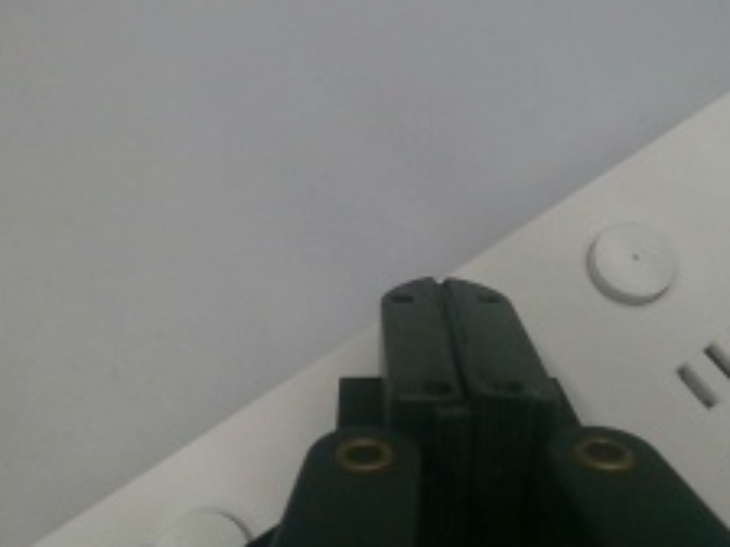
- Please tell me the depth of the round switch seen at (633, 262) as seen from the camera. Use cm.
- 12.1 cm
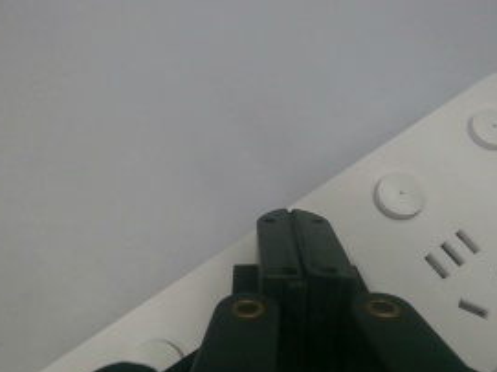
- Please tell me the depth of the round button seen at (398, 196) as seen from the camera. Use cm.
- 11.9 cm
